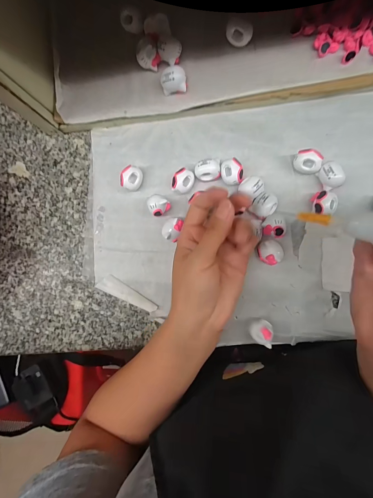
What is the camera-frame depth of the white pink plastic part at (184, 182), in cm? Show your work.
Opposite edges: (183, 167), (183, 193)
Actual size across the line of sight ≈ 2.7 cm
Apparent size = 193 − 167 = 26 px
Focal length ≈ 250 px
Distance = focal length × actual size ÷ apparent size = 250 × 2.7 ÷ 26 = 26.0 cm
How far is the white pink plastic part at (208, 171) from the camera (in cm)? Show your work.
Opposite edges: (194, 170), (220, 170)
Actual size across the line of sight ≈ 2.6 cm
Apparent size = 220 − 194 = 26 px
Distance = focal length × actual size ÷ apparent size = 250 × 2.6 ÷ 26 = 25.0 cm
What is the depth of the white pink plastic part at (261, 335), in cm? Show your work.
Opposite edges: (261, 319), (261, 345)
Actual size across the line of sight ≈ 2.5 cm
Apparent size = 345 − 319 = 26 px
Distance = focal length × actual size ÷ apparent size = 250 × 2.5 ÷ 26 = 24.0 cm
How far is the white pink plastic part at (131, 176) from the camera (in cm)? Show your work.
Opposite edges: (131, 165), (131, 191)
Actual size across the line of sight ≈ 2.8 cm
Apparent size = 191 − 165 = 26 px
Distance = focal length × actual size ÷ apparent size = 250 × 2.8 ÷ 26 = 26.9 cm
